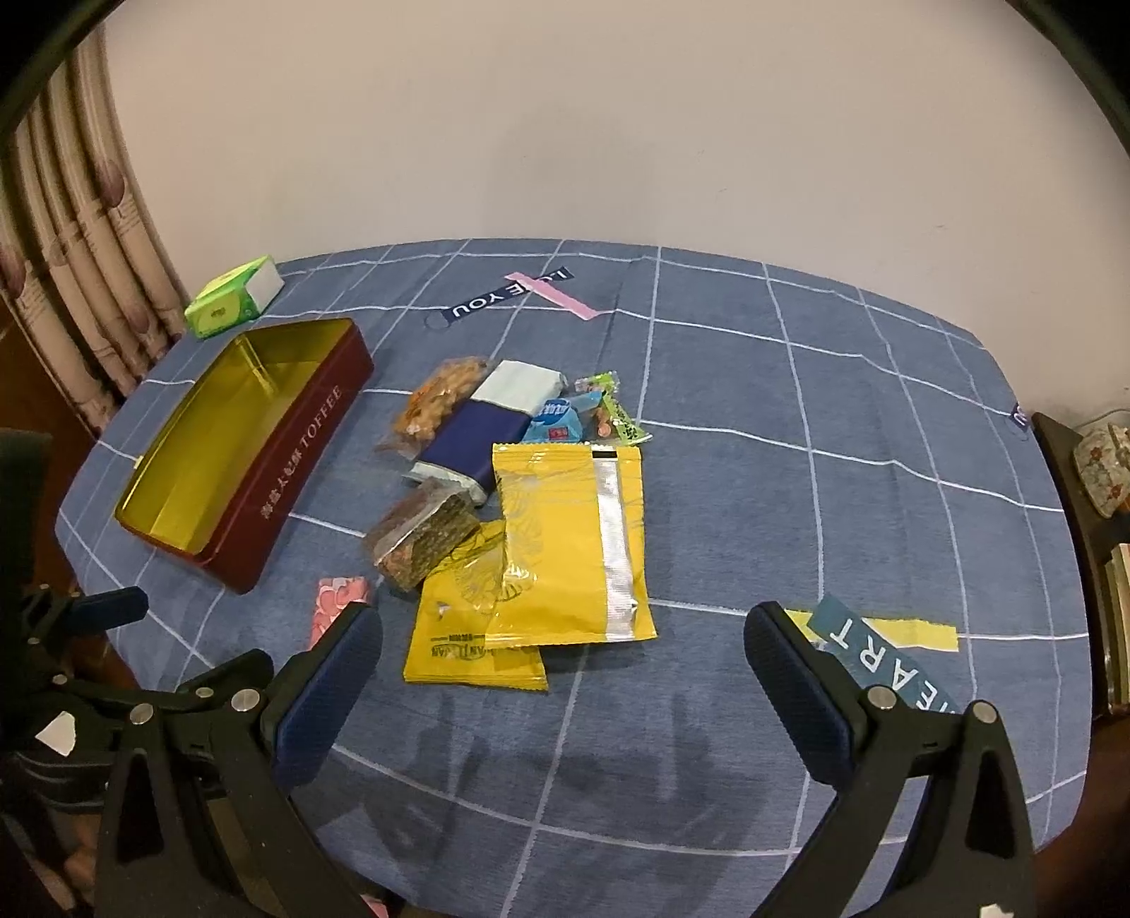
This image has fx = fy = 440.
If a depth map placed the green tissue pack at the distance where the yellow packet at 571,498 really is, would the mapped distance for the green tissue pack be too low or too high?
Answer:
too low
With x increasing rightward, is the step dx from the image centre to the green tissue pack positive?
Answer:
no
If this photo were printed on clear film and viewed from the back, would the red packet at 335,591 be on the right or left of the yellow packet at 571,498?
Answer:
right
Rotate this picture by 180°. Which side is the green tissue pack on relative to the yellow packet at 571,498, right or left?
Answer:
right
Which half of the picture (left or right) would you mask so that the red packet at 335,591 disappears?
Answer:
left
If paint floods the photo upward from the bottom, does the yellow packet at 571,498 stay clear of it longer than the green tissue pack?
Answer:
no
